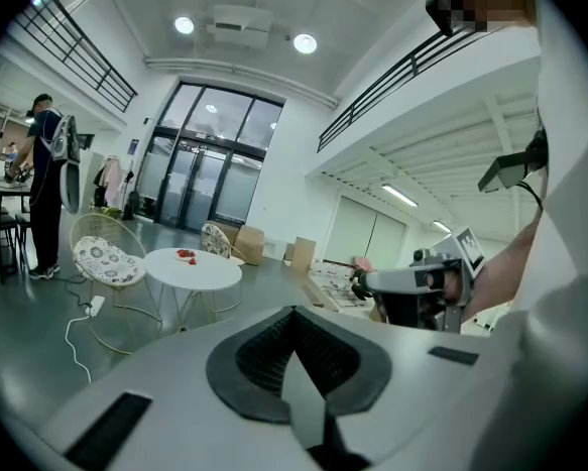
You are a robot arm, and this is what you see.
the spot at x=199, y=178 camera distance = 3.51 meters
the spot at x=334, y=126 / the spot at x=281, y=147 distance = 1.42 meters
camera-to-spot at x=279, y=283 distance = 2.55 meters
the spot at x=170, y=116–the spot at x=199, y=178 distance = 2.16 meters
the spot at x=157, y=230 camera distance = 2.79 meters
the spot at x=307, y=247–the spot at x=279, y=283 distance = 1.76 meters
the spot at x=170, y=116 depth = 2.88 meters
